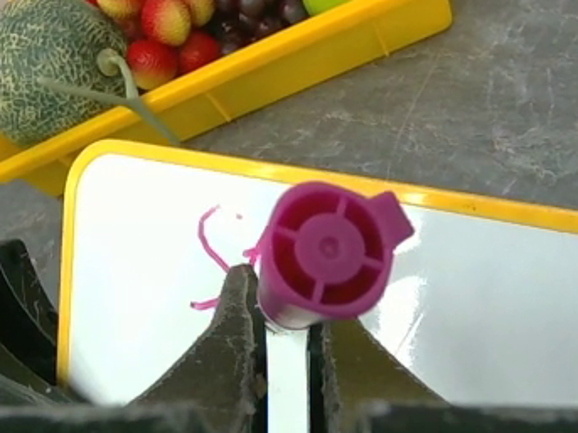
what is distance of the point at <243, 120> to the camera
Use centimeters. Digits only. 49.5
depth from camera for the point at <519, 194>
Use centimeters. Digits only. 37.4
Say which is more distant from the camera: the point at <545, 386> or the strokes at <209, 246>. strokes at <209, 246>
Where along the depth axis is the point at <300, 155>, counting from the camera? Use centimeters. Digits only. 45.6
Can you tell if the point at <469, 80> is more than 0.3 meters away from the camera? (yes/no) yes
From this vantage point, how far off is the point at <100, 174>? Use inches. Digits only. 10.1
